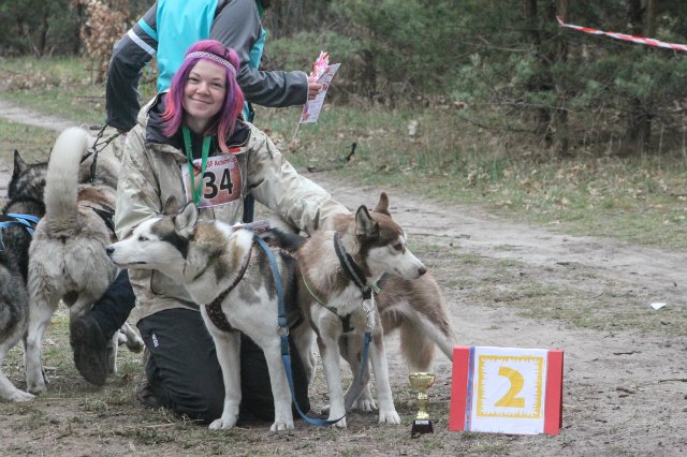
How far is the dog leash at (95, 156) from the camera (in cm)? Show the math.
Opposite edges: (114, 129), (87, 183)
Physical size ≈ 34.5 cm
Size in the image = √((114 − 87)² + (183 − 129)²) = 60 px
Focal length ≈ 1660 px
Distance = focal length × physical size / size in the image = 1660 × 34.5 / 60 = 954.5 cm
